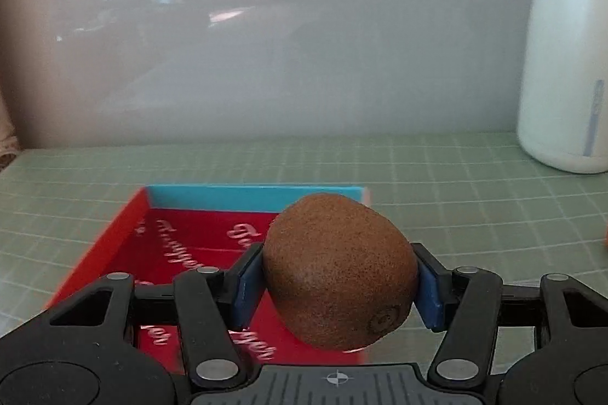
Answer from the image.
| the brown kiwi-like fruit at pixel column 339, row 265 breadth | 4 cm |
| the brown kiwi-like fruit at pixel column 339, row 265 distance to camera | 11 cm |
